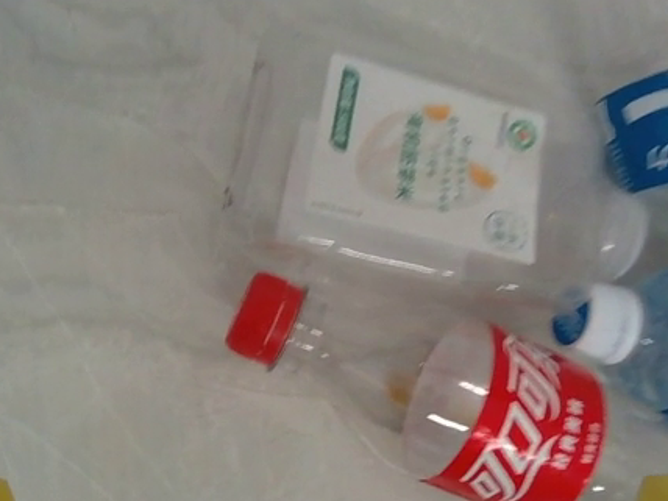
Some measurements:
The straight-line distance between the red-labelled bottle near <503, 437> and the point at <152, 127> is 17.7 centimeters.
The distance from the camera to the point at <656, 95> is 26.3 centimeters.
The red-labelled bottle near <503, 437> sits 19.2 centimeters from the camera.
